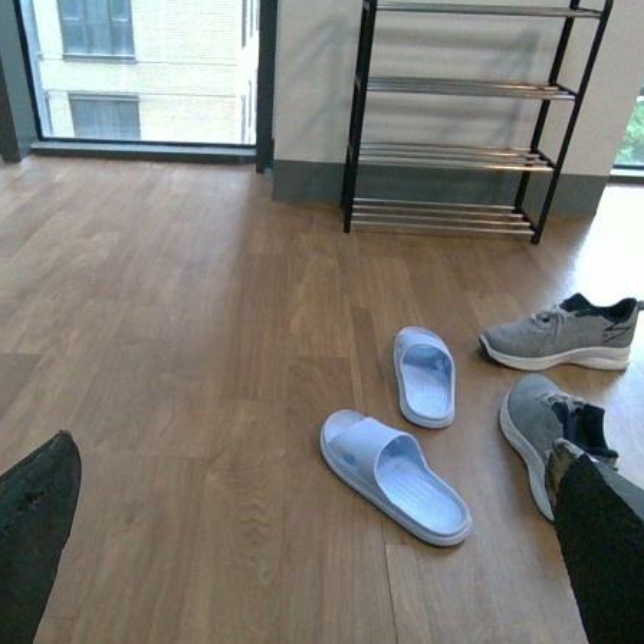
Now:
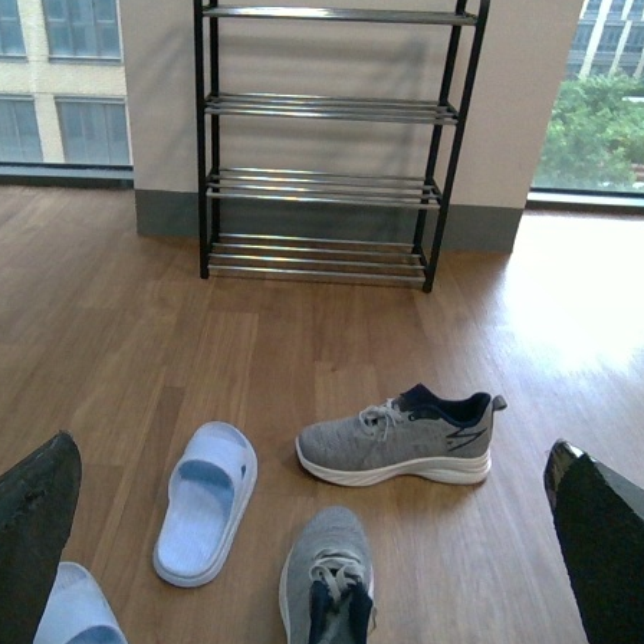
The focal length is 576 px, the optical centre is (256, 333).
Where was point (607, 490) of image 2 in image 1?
on the gripper
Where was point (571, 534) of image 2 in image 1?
on the gripper
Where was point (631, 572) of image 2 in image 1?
on the gripper
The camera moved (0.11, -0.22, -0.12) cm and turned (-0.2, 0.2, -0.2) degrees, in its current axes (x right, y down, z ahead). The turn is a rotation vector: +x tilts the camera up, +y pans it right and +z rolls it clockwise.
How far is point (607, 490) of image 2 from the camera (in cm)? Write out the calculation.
Match in image 1: it moves with the camera, so can't triangulate
Depth by eye ≈ 8.4 cm
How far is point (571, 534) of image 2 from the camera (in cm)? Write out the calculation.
Match in image 1: it moves with the camera, so can't triangulate
Depth by eye ≈ 8.9 cm
